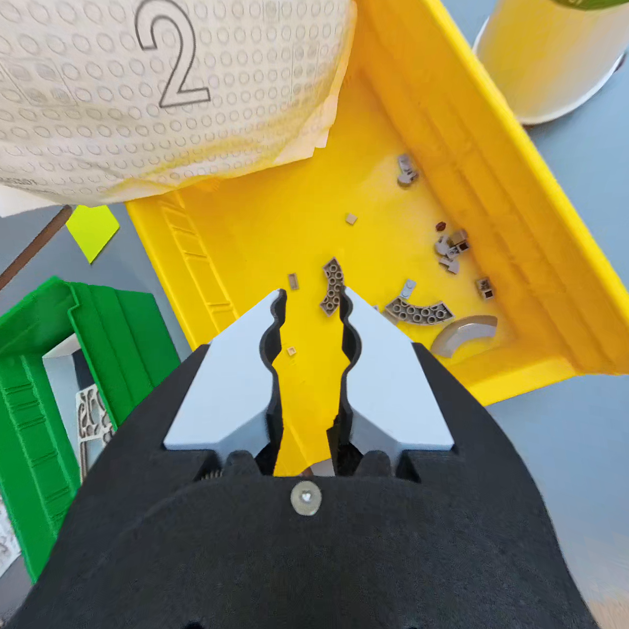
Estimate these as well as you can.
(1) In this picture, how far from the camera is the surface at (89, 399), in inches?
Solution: 13.5 in
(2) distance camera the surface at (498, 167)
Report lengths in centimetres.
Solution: 13.6 cm
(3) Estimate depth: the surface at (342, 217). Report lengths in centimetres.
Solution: 24.2 cm
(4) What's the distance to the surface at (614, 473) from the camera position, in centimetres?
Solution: 19.6 cm
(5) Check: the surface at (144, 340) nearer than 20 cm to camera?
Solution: no
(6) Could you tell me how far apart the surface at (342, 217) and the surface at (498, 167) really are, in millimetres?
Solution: 127 mm
